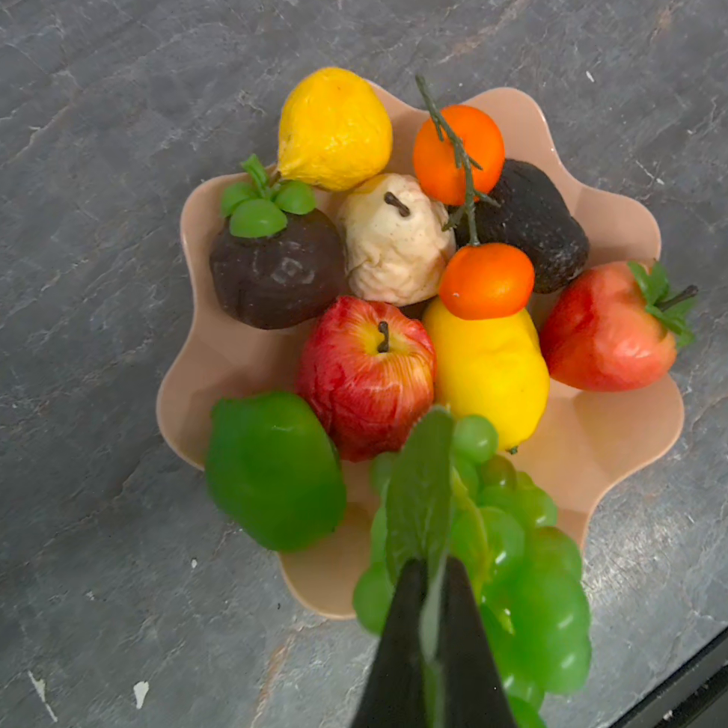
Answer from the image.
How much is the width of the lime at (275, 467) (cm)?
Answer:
~5 centimetres.
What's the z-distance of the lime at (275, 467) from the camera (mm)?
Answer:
~192 millimetres.
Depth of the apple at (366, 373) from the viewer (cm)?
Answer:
~22 centimetres.
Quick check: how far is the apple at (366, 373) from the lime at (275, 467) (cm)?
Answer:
~5 centimetres.
